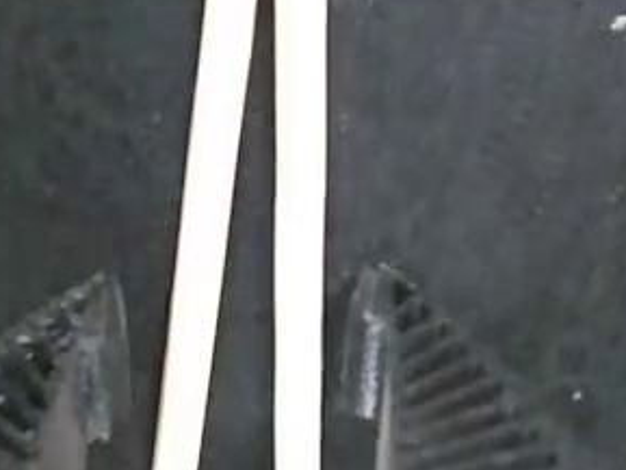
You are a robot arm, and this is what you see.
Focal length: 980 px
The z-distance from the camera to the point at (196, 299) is 12 cm.
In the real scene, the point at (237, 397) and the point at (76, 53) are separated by 5 cm, point to point.
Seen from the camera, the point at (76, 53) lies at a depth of 11 cm.
